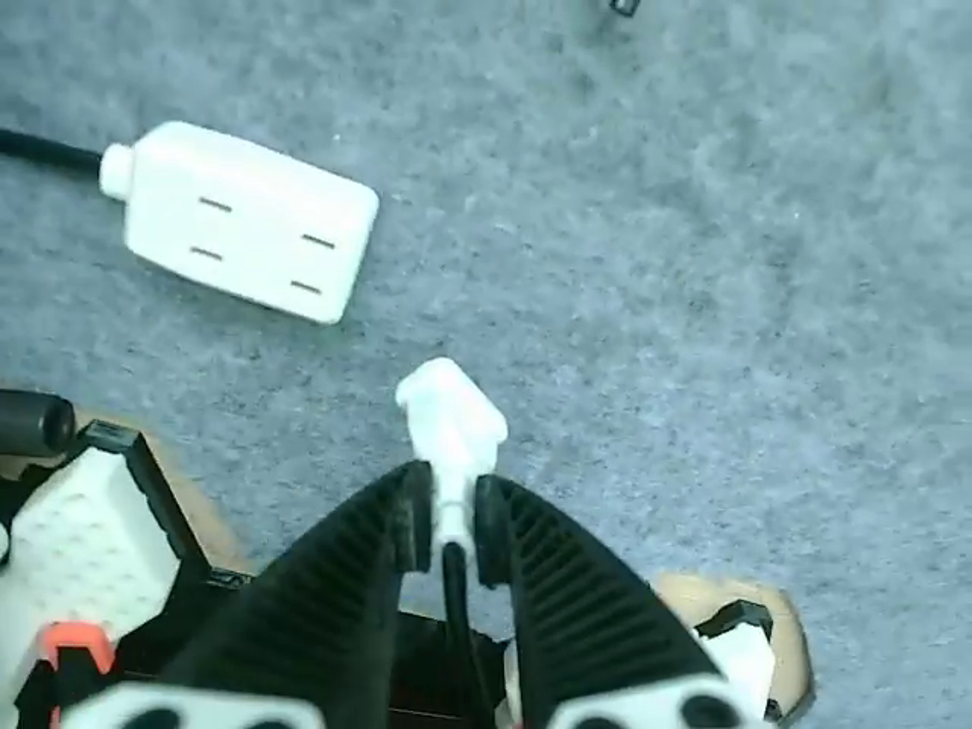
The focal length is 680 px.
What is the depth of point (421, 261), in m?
0.170
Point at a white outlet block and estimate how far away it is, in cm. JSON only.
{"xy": [245, 224], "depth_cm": 14.2}
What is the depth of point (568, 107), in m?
0.151
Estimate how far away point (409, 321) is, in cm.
18.0
